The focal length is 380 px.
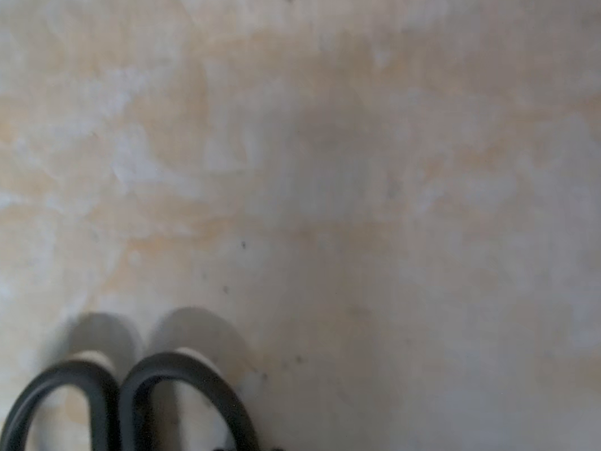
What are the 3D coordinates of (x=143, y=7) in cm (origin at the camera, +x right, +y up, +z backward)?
(-4.0, 5.1, -9.4)

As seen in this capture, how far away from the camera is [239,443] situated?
0.268 ft

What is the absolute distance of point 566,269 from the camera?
94 millimetres

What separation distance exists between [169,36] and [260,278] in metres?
0.060

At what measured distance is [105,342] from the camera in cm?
8.8

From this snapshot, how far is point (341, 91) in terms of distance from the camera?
94mm

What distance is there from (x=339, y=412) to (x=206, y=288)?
0.138ft

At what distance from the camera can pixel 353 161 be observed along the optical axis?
9.3 cm

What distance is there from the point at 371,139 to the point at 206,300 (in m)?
0.052

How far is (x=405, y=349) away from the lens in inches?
3.60

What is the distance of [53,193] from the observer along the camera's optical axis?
90 millimetres

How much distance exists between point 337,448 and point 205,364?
0.036 m

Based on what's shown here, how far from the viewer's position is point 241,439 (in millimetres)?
82

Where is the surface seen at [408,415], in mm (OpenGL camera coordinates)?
(24, -41, -91)

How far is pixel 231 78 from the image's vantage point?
93 millimetres

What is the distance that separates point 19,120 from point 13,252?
32 mm

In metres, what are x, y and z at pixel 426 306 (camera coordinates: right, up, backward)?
(0.028, -0.018, -0.092)

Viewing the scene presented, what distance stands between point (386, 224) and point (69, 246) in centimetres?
7.9
